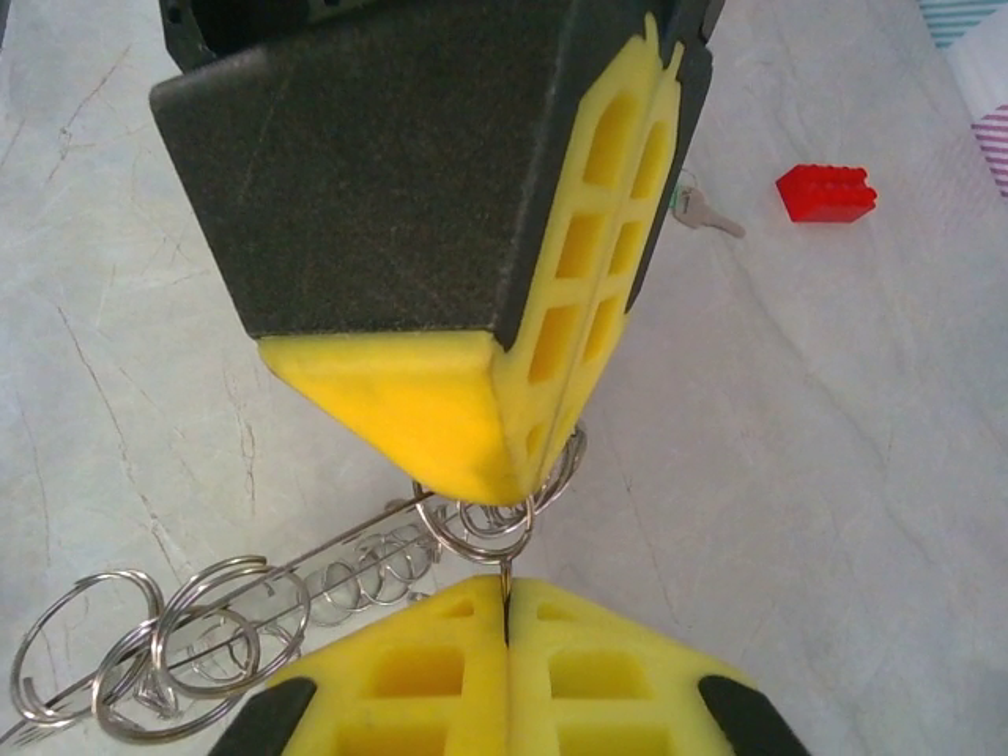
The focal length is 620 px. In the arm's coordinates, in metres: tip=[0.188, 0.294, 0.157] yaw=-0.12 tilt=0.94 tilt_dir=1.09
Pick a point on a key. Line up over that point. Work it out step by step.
Key: pixel (690, 208)
Where the gripper would land: (324, 630)
Gap right in the picture ≈ 0.186 m
Gap up in the picture ≈ 0.231 m
Picture right, in the arm's axes = (cos(yaw), sin(yaw)) = (cos(-0.12), sin(-0.12)) = (0.993, -0.120)
Picture up, in the arm's axes = (-sin(yaw), cos(yaw)) = (0.120, 0.993)
Move = gap right × picture right + gap up × picture up = 0.186 × (0.993, -0.120) + 0.231 × (0.120, 0.993) = (0.212, 0.207) m
Target = tip + move = (0.188, 0.294) + (0.212, 0.207) = (0.400, 0.501) m
Length of the move = √(0.212² + 0.207²) = 0.296 m
Already lined up (within 0.02 m)? 0.296 ≥ 0.02, so no
